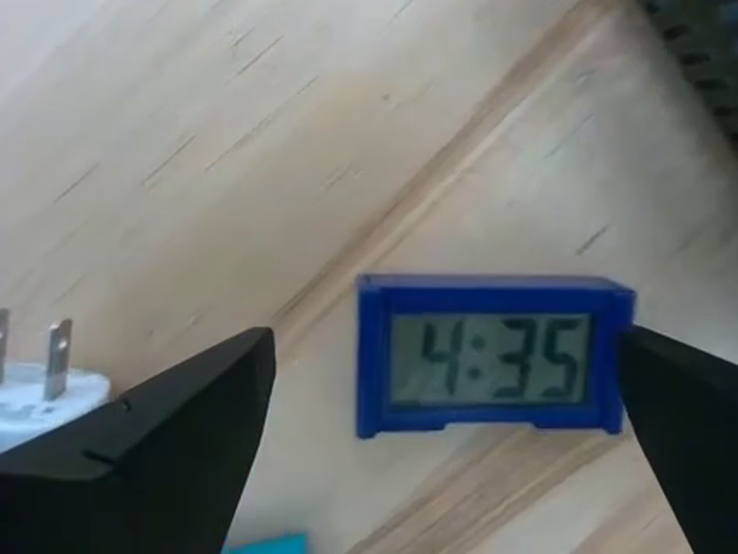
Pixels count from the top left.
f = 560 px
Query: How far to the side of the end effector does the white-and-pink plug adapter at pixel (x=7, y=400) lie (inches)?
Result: Roughly 3.5 inches to the left.
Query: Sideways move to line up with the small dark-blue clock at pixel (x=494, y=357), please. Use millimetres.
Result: Should be 11 millimetres to the right.
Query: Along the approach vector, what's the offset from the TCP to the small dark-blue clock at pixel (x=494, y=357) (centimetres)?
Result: 1.4 centimetres along the approach axis.
